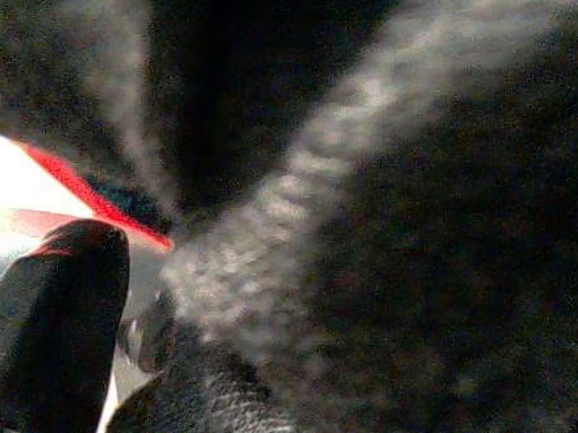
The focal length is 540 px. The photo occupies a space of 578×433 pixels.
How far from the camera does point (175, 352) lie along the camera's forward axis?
70 mm

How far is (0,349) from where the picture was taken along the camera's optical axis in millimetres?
58

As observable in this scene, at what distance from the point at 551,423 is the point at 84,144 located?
6.1 centimetres

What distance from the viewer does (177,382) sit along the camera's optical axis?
69mm

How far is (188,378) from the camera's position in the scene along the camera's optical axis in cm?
6.7

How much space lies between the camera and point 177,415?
6.9 cm

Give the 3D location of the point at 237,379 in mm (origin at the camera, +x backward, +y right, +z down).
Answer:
(-64, -6, 20)

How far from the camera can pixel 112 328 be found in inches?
3.43

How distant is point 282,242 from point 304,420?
0.020m

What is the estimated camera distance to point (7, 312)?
63 mm

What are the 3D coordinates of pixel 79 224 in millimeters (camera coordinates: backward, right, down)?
(-93, -37, 1)

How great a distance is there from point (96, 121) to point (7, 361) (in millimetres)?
28

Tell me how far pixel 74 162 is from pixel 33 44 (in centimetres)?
1.3

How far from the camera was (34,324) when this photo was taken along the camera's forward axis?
0.063 meters

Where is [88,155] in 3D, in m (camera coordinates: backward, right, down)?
(-0.057, -0.022, -0.007)

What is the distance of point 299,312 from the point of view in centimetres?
5.7
